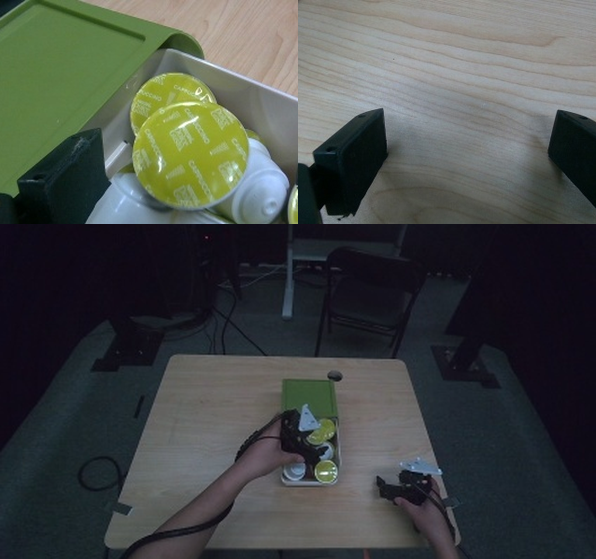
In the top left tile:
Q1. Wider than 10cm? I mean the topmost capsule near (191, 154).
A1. no

